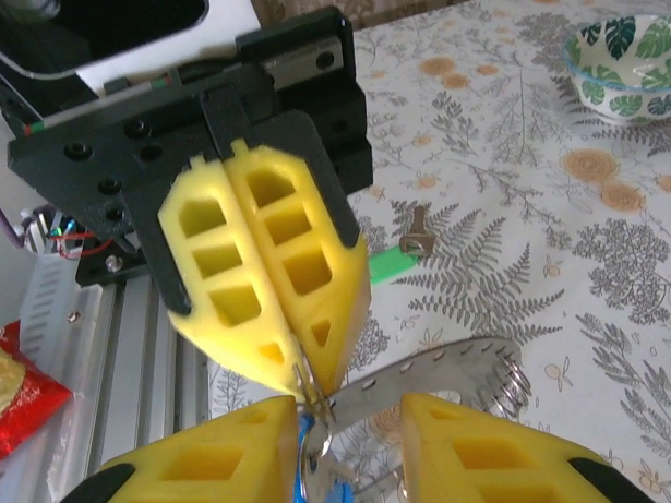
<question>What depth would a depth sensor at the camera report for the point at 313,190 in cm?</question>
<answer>10.6 cm.</answer>
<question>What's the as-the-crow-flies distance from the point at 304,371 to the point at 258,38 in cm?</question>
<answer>9.4 cm.</answer>
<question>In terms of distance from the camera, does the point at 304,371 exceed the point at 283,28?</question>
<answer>No.</answer>
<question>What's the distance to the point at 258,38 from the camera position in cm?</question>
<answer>12.3 cm.</answer>
